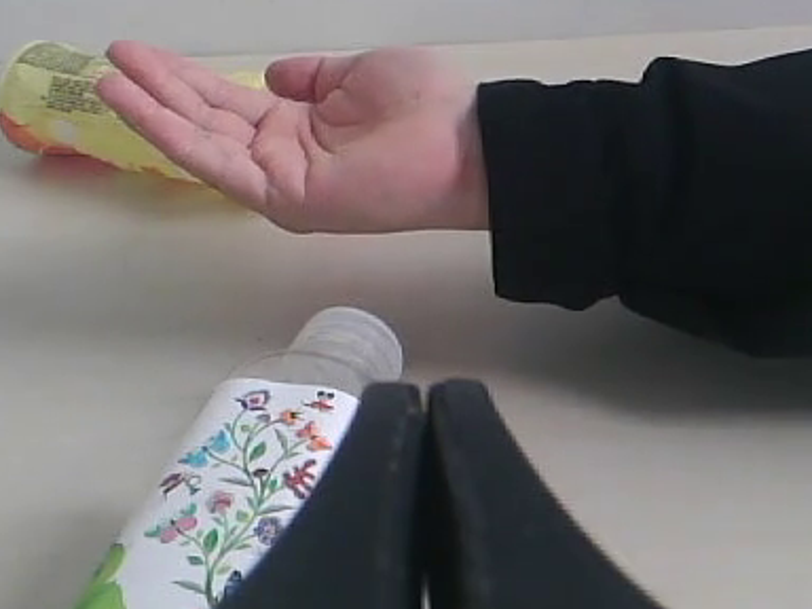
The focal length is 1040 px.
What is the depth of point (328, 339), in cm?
36.4
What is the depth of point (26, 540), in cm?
36.2
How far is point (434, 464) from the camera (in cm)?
9.7
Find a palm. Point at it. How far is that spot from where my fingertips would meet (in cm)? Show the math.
Where the fingertips would meet: at (424, 463), depth ≈ 12.0 cm
Palm: at (360, 144), depth ≈ 36.7 cm
Ahead = object depth - fingertip depth = 36.7 - 12.0 = 24.7 cm
Right of the fingertips ≈ -1.9 cm
Down from the fingertips ≈ -4.3 cm
Total distance = sqrt(ahead^2 + right^2 + down^2) = sqrt(24.7^2 + (-1.9)^2 + (-4.3)^2) = 25.1 cm
